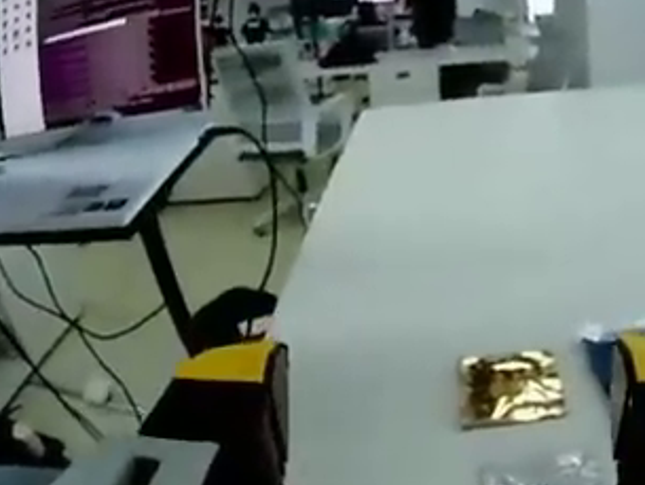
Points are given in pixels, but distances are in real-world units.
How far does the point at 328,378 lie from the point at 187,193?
276.2 cm

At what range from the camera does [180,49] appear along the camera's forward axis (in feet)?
1.562

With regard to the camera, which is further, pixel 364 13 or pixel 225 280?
pixel 364 13

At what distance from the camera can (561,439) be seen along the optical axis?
21.1cm

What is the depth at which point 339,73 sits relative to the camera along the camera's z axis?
252.0 cm

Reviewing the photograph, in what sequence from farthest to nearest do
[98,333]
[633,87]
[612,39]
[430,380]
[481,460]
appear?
[612,39]
[98,333]
[633,87]
[430,380]
[481,460]

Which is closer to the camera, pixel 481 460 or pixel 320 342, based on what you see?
pixel 481 460

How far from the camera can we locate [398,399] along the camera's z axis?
27.9cm

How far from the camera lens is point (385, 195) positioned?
59.7 centimetres

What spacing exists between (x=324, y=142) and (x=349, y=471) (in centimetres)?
192.1

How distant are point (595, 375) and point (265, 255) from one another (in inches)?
79.31

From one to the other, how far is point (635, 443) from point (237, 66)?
2.144 meters

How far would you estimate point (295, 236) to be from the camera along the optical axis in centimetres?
231.2

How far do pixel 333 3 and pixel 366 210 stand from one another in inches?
201.58

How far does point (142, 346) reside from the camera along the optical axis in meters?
1.689

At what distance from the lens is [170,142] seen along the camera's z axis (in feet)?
1.530

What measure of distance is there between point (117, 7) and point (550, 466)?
599 millimetres

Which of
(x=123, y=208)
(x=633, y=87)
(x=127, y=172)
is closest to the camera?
(x=123, y=208)

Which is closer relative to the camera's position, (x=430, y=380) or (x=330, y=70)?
(x=430, y=380)

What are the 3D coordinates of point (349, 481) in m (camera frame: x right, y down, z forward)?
(0.005, 0.135, 0.229)

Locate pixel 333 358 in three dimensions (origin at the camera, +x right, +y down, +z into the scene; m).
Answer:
(0.004, 0.086, 0.328)

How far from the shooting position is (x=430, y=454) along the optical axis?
233 mm

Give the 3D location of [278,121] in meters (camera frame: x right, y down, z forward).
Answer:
(-0.222, -0.554, 2.069)
